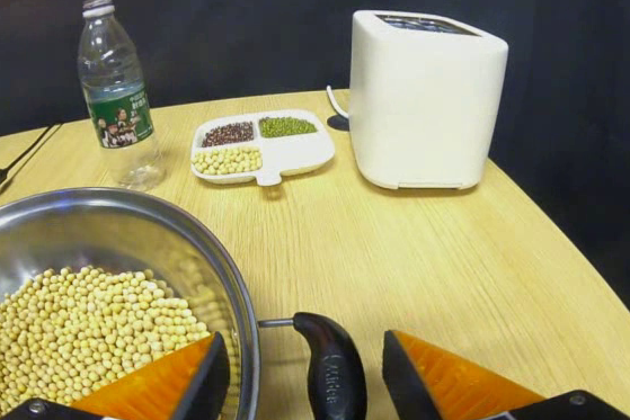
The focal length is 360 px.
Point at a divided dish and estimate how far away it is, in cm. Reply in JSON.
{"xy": [260, 146], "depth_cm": 39.0}
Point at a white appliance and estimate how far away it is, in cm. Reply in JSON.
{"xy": [423, 99], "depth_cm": 27.2}
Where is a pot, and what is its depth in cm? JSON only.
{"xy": [81, 336], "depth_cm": 18.6}
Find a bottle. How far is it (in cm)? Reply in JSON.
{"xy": [118, 94], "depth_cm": 29.4}
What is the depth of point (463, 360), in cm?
10.8
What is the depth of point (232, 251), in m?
0.281
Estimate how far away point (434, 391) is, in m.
0.092
